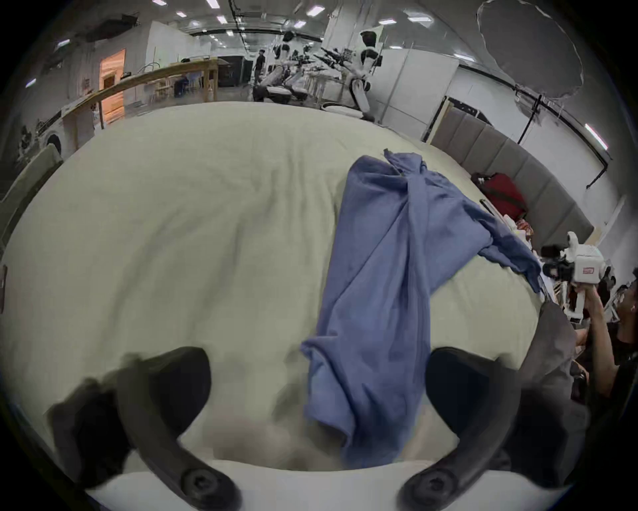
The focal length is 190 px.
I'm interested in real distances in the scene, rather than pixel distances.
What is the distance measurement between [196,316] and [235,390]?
5.5cm

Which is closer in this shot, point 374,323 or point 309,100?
point 374,323

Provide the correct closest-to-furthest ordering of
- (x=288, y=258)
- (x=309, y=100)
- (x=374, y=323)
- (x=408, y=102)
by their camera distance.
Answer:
(x=374, y=323)
(x=288, y=258)
(x=408, y=102)
(x=309, y=100)

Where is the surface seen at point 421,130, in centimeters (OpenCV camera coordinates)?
(148.0, -183.1, 209.1)

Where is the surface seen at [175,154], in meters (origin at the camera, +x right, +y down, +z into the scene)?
(-0.249, -0.176, 0.234)

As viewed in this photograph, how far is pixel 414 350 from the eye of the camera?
119mm

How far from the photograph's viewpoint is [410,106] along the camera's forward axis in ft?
6.826

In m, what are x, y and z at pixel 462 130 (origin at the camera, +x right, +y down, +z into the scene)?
(0.865, -0.763, 0.756)

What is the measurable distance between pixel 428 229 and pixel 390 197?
0.076m

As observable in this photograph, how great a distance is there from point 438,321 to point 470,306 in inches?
2.80

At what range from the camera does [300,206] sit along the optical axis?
0.204 metres

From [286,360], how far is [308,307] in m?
0.041

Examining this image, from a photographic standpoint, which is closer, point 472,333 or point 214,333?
point 214,333

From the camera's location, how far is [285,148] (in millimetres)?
309

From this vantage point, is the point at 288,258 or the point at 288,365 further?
the point at 288,258

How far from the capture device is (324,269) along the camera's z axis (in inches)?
6.21

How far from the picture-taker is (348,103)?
10.633ft

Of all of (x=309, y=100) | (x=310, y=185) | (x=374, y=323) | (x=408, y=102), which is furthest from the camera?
(x=309, y=100)

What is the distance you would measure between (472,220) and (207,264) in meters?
0.416

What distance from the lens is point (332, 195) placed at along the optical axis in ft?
0.772

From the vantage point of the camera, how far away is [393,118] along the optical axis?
2.454 m

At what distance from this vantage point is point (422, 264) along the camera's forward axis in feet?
0.559

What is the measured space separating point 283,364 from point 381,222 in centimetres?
17.9
